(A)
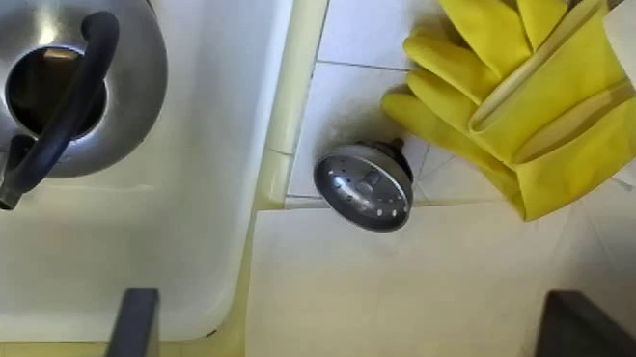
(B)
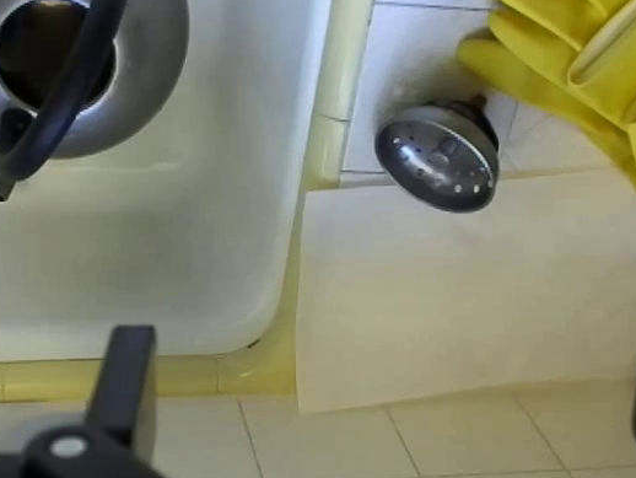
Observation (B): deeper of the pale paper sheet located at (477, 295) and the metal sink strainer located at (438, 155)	The pale paper sheet
